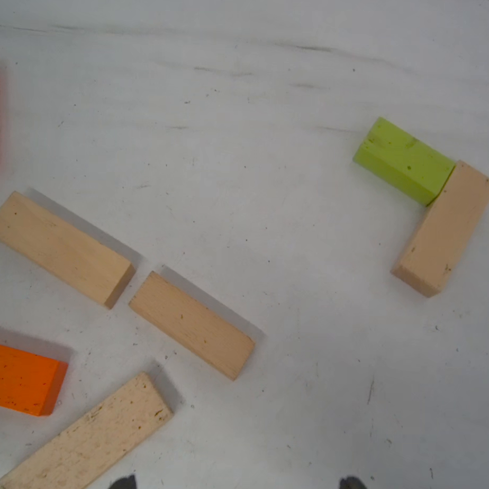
Query: Quick check: width of the lime green block at x=410, y=165 in centimeters? Write numbers in words.
Result: Three centimetres
Query: Give an estimate of the overall length of the lime green block at x=410, y=165. [centimeters] Write numbers in words.
Result: Six centimetres
